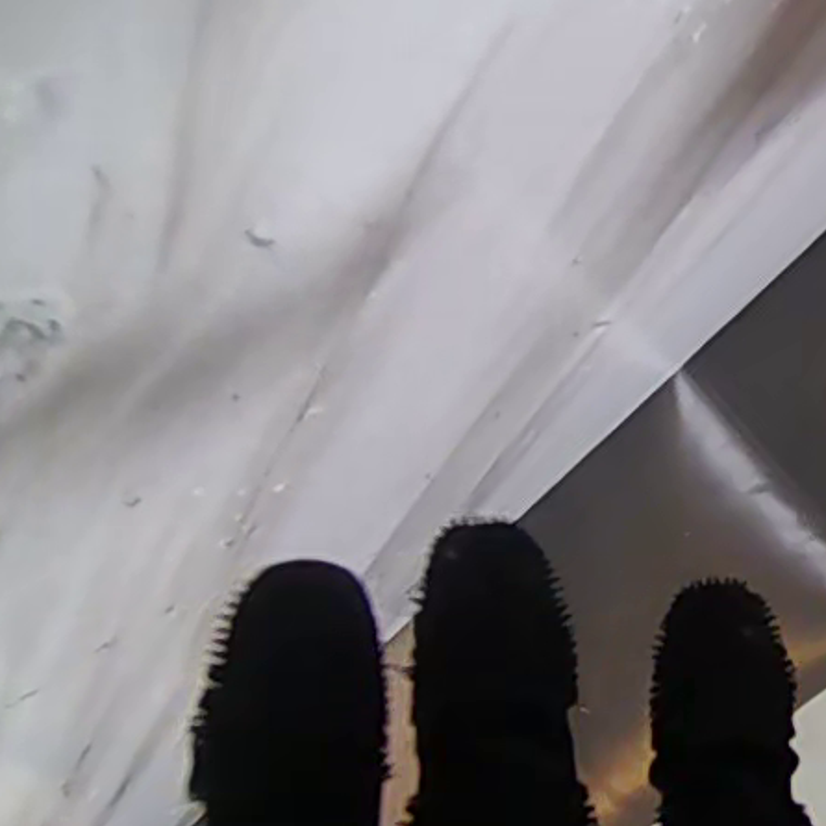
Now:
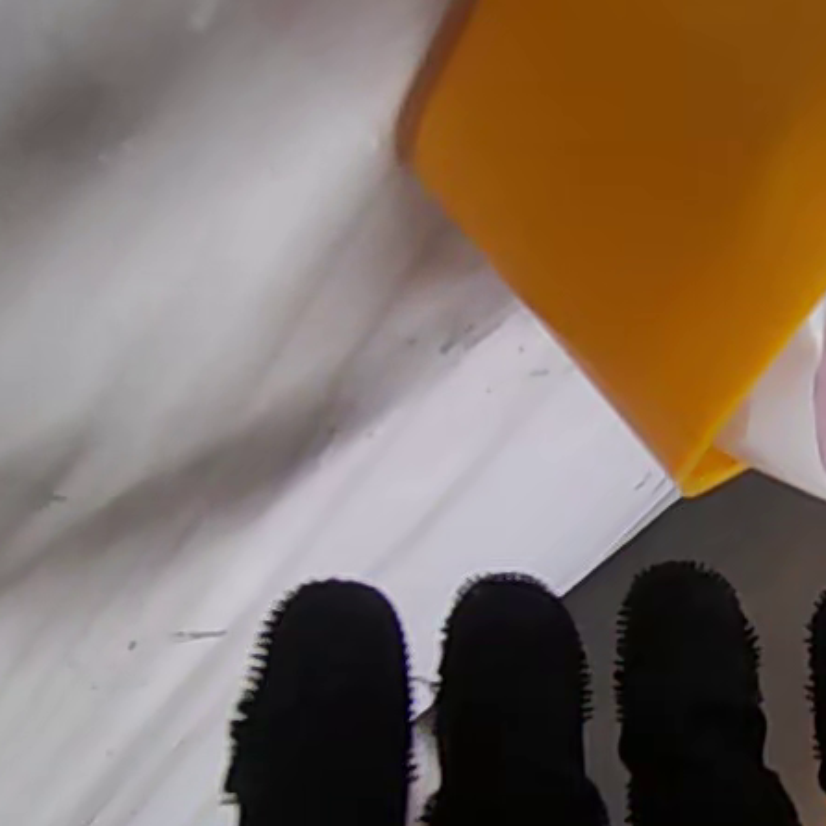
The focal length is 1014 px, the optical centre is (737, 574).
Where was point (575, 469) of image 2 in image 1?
[814, 179]
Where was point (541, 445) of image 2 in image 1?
[797, 170]
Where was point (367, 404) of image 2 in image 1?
[712, 177]
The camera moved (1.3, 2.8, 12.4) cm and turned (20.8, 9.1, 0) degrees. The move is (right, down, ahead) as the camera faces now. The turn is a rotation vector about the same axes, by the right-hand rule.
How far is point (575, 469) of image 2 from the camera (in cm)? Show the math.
In image 1: (814, 179)
Lens distortion: small
With the camera's turn undone = (814, 179) rotated by (-20.8, -9.1, 0) degrees = (651, 566)
Shift in y = 566 - 469 = 97 px
Pixels from centre = 566 - 574 = -8 px
Depth = (focal length * move down - pixels from centre * move ahead) / shift = (1014 * 2.8 - (-8) * 12.4) / 97 = (2839.2 - (-99.2)) / 97 = 2938.4 / 97 = 30.3 cm
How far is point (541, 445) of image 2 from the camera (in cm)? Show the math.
In image 1: (797, 170)
Lens distortion: small
With the camera's turn undone = (797, 170) rotated by (-20.8, -9.1, 0) degrees = (635, 558)
Shift in y = 558 - 445 = 113 px
Pixels from centre = 558 - 574 = -16 px
Depth = (focal length * move down - pixels from centre * move ahead) / shift = (1014 * 2.8 - (-16) * 12.4) / 113 = (2839.2 - (-198.4)) / 113 = 3037.6 / 113 = 26.9 cm
